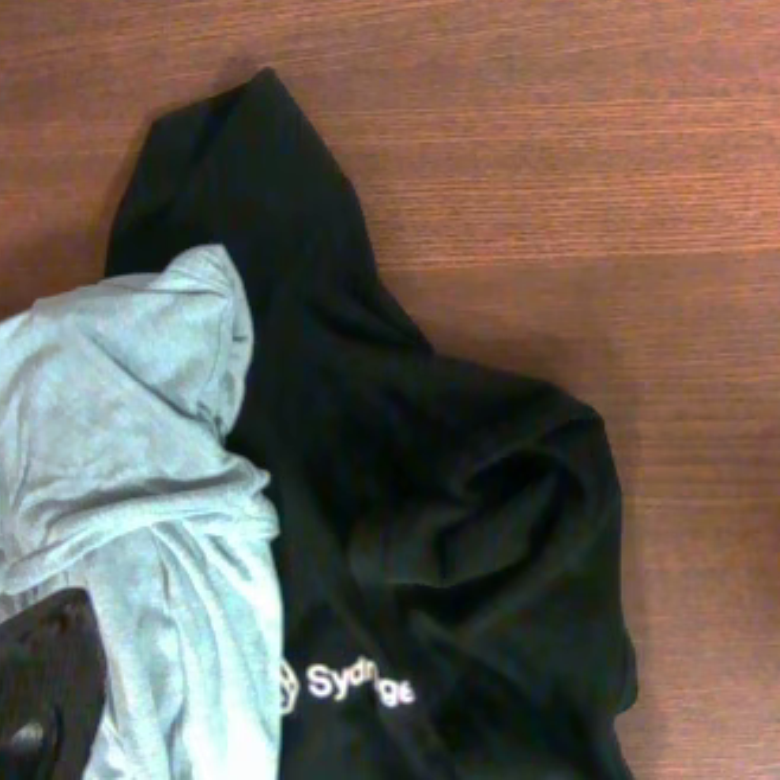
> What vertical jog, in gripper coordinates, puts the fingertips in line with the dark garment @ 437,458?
Down 9.5 centimetres.
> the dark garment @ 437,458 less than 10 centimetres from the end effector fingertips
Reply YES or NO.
NO.
